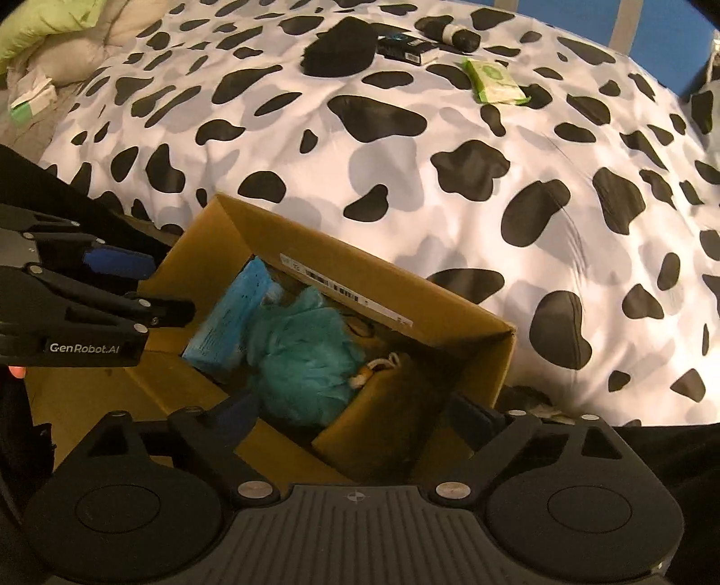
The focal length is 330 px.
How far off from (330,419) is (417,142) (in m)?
0.258

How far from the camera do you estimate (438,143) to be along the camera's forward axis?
279mm

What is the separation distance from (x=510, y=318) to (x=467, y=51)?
41.9cm

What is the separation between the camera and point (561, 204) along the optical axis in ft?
0.799

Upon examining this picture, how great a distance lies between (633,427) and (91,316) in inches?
16.70

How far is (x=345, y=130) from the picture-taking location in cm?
29.3

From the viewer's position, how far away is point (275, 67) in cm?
34.0

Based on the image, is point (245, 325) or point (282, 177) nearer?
point (282, 177)

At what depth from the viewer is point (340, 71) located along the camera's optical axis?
0.332 meters

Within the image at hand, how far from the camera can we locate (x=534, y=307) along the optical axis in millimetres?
244

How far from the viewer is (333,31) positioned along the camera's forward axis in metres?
0.314

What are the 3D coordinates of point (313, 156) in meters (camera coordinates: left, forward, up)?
(0.039, 0.286, 0.144)

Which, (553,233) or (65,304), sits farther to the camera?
(553,233)

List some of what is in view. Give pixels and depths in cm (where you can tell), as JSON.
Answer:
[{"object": "white cord", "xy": [381, 362]}, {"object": "teal mesh bath pouf", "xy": [301, 360]}, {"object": "cow-print duvet", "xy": [450, 189], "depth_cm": 26.4}, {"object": "black carton", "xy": [407, 47], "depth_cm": 33.8}, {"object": "open cardboard box", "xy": [476, 333], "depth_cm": 22.3}, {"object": "white band", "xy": [450, 31]}]

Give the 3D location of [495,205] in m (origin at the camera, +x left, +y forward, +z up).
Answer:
(-0.117, 0.257, 0.090)

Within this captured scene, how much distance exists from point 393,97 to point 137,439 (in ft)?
1.226

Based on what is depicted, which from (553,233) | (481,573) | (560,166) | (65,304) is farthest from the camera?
(560,166)

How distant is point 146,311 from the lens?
0.143 metres
